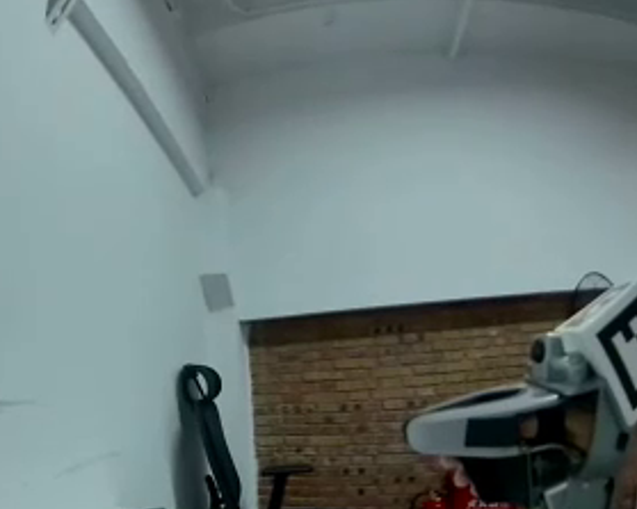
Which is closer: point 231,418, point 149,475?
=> point 149,475
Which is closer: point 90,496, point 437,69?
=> point 90,496
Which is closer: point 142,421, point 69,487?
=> point 69,487
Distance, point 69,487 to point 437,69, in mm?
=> 3072 millimeters
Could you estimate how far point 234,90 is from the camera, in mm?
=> 2462 millimeters
